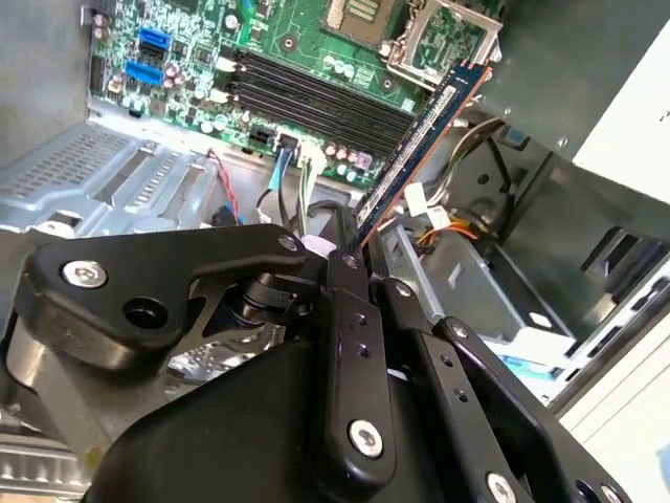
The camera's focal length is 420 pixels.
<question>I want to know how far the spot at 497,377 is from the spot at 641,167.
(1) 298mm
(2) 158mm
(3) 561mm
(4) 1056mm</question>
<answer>(2)</answer>
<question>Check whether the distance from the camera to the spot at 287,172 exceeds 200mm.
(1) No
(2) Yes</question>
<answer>(2)</answer>
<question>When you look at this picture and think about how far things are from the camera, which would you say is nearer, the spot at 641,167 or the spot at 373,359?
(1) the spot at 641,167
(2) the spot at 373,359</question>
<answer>(2)</answer>
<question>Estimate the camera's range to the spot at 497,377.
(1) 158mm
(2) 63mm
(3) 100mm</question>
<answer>(3)</answer>
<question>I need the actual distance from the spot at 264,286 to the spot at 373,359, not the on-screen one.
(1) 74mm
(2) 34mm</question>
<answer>(2)</answer>
